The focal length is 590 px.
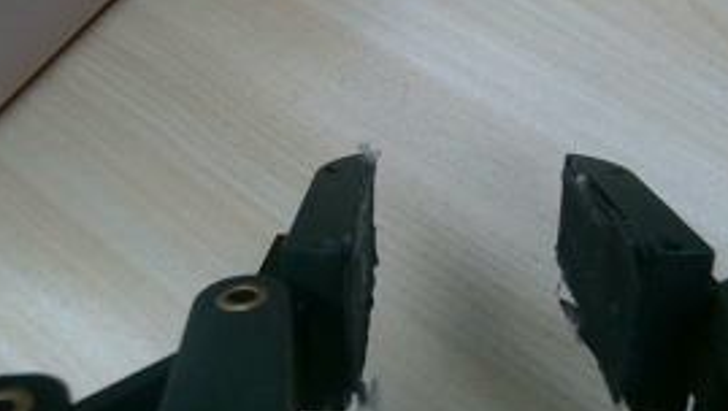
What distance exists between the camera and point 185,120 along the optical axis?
0.510ft

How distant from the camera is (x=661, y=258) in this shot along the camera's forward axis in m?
0.067

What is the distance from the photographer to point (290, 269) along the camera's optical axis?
7.4 cm

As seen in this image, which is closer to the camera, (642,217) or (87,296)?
(642,217)

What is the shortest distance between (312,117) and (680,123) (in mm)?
91

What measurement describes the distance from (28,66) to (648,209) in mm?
156

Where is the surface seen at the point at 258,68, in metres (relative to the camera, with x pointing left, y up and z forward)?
(0.028, 0.037, 0.158)

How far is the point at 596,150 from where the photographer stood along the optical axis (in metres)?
0.137

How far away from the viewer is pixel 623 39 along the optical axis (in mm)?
146

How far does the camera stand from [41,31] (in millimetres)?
157

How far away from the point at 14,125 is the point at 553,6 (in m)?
0.147

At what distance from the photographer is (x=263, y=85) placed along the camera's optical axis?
0.156 m

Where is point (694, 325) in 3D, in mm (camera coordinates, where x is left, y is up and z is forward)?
(-41, -15, 70)

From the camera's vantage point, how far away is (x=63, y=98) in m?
0.163

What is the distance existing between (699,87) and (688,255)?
0.302ft

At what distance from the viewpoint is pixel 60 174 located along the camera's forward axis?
0.509ft

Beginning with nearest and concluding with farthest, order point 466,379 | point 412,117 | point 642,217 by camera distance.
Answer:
point 642,217, point 466,379, point 412,117

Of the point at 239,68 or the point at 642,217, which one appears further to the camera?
the point at 239,68

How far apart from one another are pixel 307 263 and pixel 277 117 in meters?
0.086

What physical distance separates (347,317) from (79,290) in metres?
0.093

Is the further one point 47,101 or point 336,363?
point 47,101

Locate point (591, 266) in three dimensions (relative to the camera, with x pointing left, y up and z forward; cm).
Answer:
(-3.3, -0.9, 8.5)

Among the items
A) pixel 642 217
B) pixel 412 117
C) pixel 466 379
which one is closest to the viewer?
pixel 642 217
